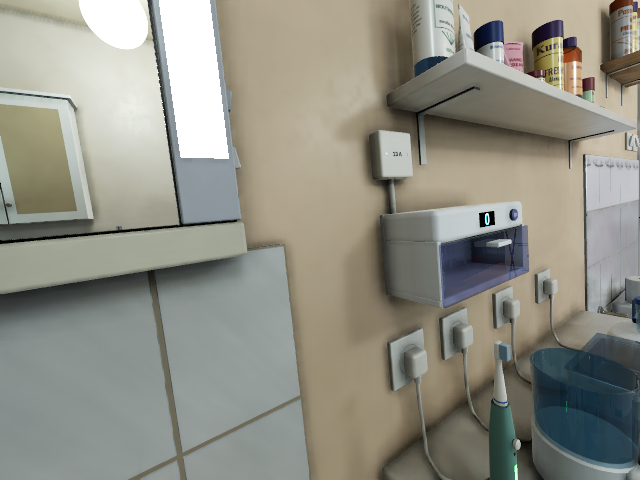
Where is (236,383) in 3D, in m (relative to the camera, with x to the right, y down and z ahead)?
(-0.095, 0.163, 0.303)

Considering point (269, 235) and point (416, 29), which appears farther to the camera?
point (416, 29)

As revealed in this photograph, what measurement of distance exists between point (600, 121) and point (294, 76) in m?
0.790

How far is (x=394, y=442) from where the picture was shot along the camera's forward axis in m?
0.454

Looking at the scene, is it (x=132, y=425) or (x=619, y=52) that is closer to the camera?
(x=132, y=425)

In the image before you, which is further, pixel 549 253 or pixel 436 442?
pixel 549 253

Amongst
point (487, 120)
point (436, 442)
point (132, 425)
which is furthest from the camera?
point (487, 120)

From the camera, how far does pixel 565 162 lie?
84.2cm

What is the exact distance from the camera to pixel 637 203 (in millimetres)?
1351

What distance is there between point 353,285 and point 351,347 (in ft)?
0.305

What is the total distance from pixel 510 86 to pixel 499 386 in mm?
418

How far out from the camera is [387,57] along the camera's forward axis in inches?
16.82

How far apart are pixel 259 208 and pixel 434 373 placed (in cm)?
45.3

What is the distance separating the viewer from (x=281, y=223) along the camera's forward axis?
336mm

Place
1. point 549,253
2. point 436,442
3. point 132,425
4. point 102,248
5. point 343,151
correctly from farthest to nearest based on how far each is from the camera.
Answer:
point 549,253 → point 436,442 → point 343,151 → point 132,425 → point 102,248

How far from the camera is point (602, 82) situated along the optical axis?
3.373 ft

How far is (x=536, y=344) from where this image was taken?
0.754 meters

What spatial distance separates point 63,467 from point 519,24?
1.106 meters

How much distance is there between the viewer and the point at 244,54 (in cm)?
30.8

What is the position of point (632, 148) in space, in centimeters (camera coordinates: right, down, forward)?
(150.0, -43.9, 128.2)

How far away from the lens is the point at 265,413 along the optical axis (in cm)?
32.3

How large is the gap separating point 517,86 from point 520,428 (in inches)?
22.88

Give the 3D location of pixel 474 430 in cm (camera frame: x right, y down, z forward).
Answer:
(28.3, 34.9, 49.0)
